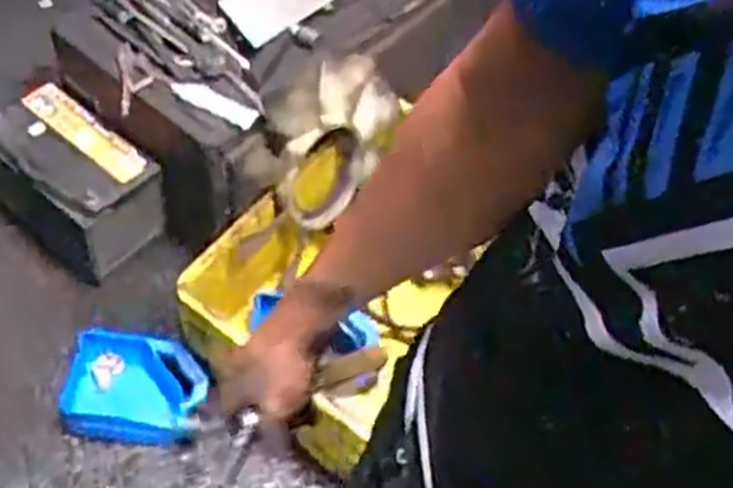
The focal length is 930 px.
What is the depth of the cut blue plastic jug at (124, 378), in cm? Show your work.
Opposite edges: (62, 386), (209, 386)
Real size: about 24.3 cm
Size in pixels = 209 - 62 = 147 px
Depth = focal length * real size / size in pixels = 930 * 24.3 / 147 = 153.7 cm
